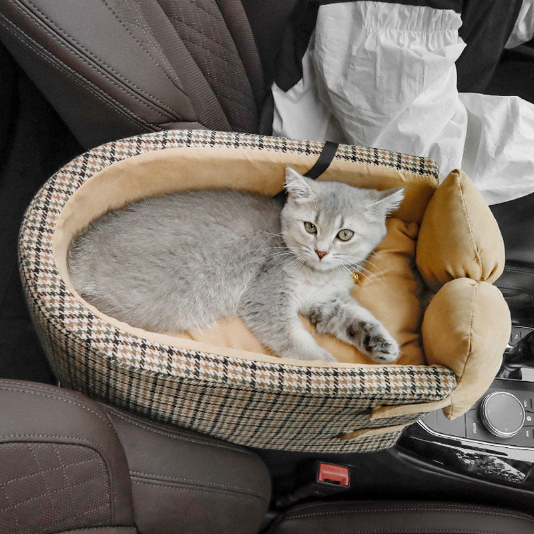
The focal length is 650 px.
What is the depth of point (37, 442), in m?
0.460
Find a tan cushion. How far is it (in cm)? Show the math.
Position in the image: (467, 337)
Endpoints: (460, 414), (468, 278)
Size in pixels = sqrt((468 - 460)**2 + (414 - 278)**2) = 136 px
Real size ~ 11.9 cm
Depth = focal length * real size / size in pixels = 650 * 11.9 / 136 = 56.9 cm
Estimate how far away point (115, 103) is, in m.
0.554
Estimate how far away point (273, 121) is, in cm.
73.7
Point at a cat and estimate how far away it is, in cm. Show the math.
Position in the image: (241, 263)
Endpoints: (70, 260), (361, 265)
Size in pixels = sqrt((361 - 70)**2 + (265 - 260)**2) = 291 px
Real size ~ 28.5 cm
Depth = focal length * real size / size in pixels = 650 * 28.5 / 291 = 63.7 cm
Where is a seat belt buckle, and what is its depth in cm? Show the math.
Position in the image: (316, 483)
Endpoints: (274, 502), (349, 468)
Size in pixels = sqrt((349 - 274)**2 + (502 - 468)**2) = 82 px
Real size ~ 8.4 cm
Depth = focal length * real size / size in pixels = 650 * 8.4 / 82 = 66.6 cm
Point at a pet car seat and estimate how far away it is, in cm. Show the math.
Position in the image: (229, 350)
Endpoints: (23, 274), (506, 324)
Size in pixels = sqrt((506 - 23)**2 + (324 - 274)**2) = 486 px
Real size ~ 43.1 cm
Depth = focal length * real size / size in pixels = 650 * 43.1 / 486 = 57.6 cm
